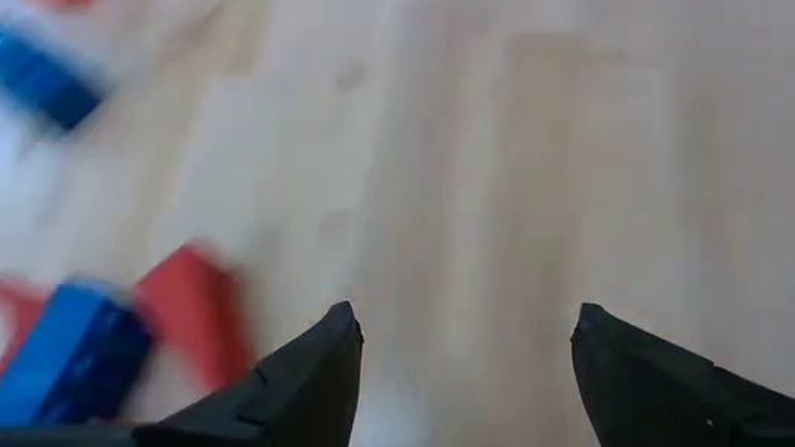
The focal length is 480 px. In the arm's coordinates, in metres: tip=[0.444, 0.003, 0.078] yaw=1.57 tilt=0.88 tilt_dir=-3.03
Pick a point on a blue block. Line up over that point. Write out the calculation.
Blue block: at (71, 370)
Spot straight below the gripper: (474, 392)
Gap right in the image ≈ -0.125 m
Gap up in the image ≈ 0.002 m
Image right, in the arm's axes = (cos(yaw), sin(yaw)) = (cos(1.57), sin(1.57)) = (0.001, 1.000)
Image up, in the arm's axes = (-sin(yaw), cos(yaw)) = (-1.000, 0.001)
Move = gap right · image right + gap up · image up = -0.125 · (0.001, 1.000) + 0.002 · (-1.000, 0.001) = (-0.002, -0.125) m
New position = tip + move = (0.444, 0.003) + (-0.002, -0.125) = (0.442, -0.122) m
Length of the move = √((-0.002)² + (-0.125)²) = 0.125 m
Lined up before moving (within 0.02 m)? 0.125 ≥ 0.02, so no
